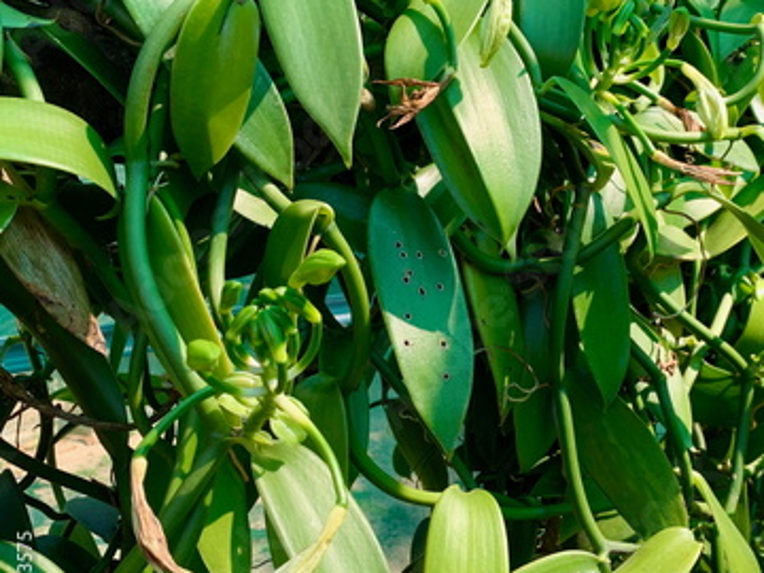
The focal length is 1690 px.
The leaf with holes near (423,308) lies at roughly 36in from the camera.
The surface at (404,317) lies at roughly 35in from the camera.
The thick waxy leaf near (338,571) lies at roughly 32in from the camera.
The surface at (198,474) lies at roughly 32in from the camera.
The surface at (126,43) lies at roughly 35in from the camera.
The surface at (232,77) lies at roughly 33in from the camera.
